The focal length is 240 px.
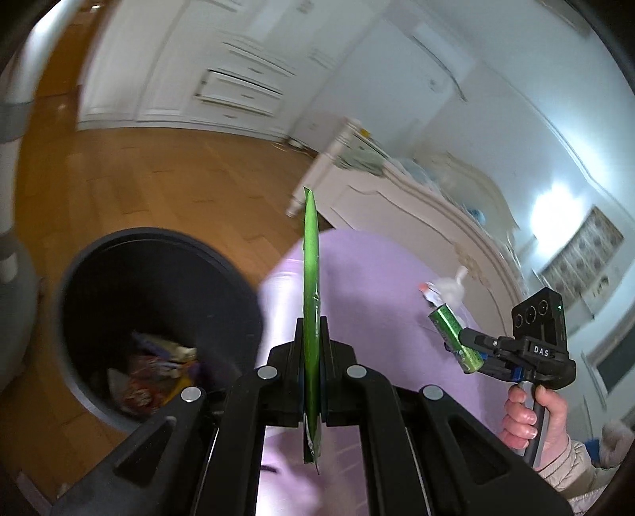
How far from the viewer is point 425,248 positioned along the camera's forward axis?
1.160 m

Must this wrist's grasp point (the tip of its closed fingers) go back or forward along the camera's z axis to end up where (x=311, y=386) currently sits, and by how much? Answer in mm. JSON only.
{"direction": "back", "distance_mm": 52}

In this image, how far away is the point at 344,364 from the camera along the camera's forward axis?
3.18 inches

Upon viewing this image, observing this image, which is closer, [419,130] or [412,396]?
[412,396]

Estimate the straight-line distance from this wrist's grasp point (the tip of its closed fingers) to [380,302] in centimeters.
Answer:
19.3

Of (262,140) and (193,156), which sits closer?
(193,156)

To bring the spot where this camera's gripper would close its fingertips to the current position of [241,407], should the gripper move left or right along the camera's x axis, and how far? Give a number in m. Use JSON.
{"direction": "left", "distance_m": 0.019}

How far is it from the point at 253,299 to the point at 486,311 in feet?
4.146

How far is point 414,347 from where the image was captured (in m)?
0.280

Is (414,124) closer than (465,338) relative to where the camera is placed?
No

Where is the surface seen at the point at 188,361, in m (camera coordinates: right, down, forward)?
(-0.259, 0.204, 0.436)

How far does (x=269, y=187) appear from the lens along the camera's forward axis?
5.208 ft

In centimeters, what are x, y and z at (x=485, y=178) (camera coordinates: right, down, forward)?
(215.5, -106.7, 235.5)

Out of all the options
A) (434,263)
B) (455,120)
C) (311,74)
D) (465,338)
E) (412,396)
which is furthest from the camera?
(455,120)

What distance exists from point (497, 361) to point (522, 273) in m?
2.135

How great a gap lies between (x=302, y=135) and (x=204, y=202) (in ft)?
6.555

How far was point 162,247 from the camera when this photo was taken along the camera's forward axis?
30.3 centimetres

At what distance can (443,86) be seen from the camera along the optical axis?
86.12 inches

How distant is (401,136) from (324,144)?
1.039 metres

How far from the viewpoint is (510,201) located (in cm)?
224.3

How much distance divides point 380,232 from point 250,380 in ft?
4.165

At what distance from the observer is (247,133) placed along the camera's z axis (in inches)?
82.30

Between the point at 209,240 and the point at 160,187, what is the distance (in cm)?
41.5

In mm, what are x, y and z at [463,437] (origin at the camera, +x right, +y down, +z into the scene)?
(43, 49, 46)

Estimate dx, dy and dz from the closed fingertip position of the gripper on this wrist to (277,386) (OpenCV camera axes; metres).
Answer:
(-0.011, 0.004, -0.060)

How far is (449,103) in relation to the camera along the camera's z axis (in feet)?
7.610

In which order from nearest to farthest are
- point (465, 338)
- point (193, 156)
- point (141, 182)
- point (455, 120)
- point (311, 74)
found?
point (465, 338) < point (141, 182) < point (193, 156) < point (311, 74) < point (455, 120)
